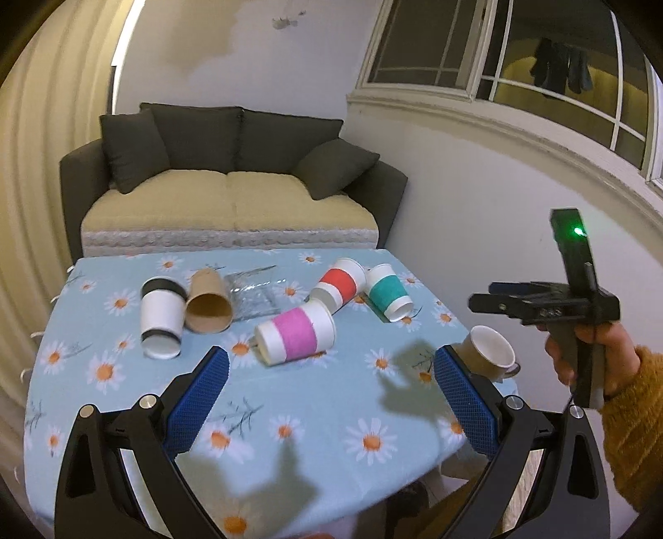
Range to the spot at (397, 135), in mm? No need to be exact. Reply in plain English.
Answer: I'd estimate 1013 mm.
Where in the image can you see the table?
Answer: (331, 464)
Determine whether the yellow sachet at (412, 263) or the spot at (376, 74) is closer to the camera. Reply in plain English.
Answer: I can't spot any yellow sachet.
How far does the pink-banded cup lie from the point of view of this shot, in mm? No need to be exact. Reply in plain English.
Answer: Looks like 307 mm.
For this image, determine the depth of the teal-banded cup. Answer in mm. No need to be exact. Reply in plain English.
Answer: Approximately 444 mm.
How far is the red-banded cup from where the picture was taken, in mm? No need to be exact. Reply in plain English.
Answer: Estimated at 419 mm.
